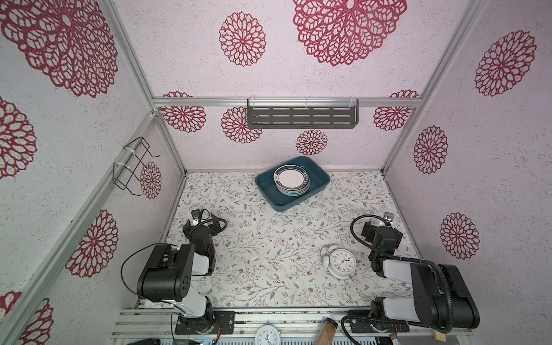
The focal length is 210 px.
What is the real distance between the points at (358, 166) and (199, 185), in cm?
92.9
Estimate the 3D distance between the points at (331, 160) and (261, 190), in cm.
47.8
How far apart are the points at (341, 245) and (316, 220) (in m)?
0.16
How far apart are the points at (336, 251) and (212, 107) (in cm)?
84.4
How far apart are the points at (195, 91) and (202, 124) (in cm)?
16.7
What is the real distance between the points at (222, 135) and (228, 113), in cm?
12.9
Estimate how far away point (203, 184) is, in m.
1.19
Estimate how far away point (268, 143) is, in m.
1.15
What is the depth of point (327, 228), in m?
1.01
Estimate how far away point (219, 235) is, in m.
0.98
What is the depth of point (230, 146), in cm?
116.9
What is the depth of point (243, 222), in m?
1.03
